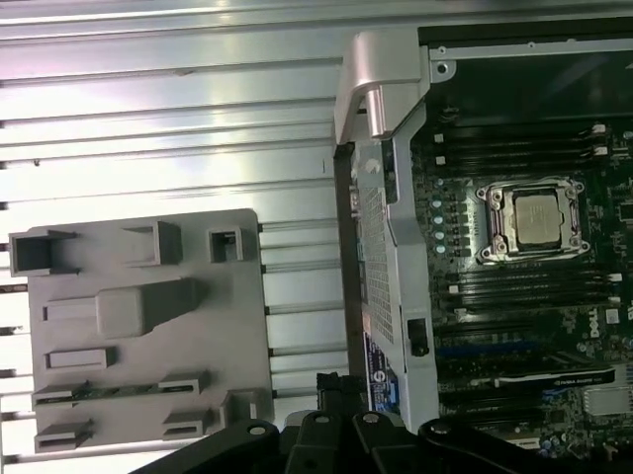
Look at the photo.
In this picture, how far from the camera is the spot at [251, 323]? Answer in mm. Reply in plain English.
368 mm from the camera.
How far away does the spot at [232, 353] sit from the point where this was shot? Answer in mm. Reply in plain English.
The spot at [232, 353] sits about 366 mm away.
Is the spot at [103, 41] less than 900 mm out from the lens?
yes
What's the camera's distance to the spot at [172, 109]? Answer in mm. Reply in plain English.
Depth: 380 mm.
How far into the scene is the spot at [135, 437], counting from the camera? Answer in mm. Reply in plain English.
Roughly 359 mm.
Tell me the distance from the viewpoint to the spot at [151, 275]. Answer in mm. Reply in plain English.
365 mm, roughly.
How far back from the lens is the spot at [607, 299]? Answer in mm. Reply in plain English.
About 354 mm.
